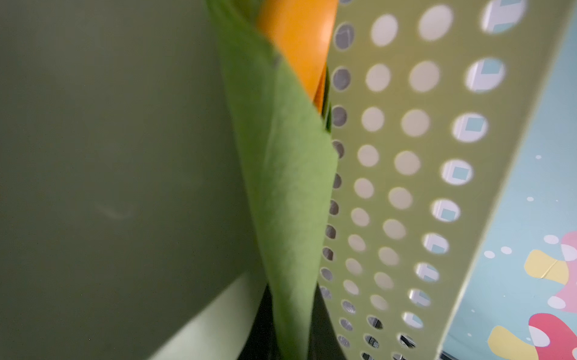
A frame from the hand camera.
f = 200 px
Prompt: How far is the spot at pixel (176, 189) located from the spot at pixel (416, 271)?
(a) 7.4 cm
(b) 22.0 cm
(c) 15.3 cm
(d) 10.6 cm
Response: d

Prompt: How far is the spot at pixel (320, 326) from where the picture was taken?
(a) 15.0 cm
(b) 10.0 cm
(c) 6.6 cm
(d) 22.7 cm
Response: c

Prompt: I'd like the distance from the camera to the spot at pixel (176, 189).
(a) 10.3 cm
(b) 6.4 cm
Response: b

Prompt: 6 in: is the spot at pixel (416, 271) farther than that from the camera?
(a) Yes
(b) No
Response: b

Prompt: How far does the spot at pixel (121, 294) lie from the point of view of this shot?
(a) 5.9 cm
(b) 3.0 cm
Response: a

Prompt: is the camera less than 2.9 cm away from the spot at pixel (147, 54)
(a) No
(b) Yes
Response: a

